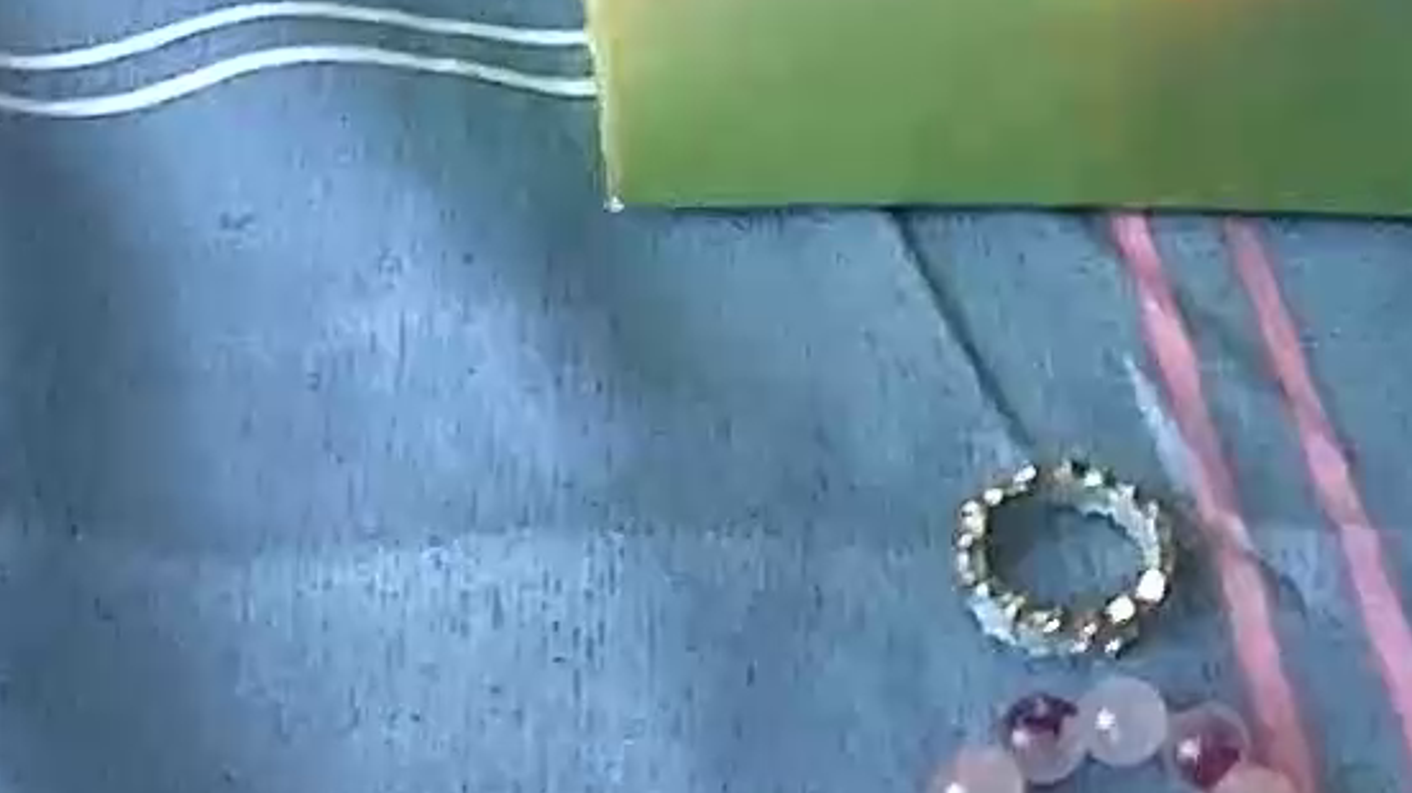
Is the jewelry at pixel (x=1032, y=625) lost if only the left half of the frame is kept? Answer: yes
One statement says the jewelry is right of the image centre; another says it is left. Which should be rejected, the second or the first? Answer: the second
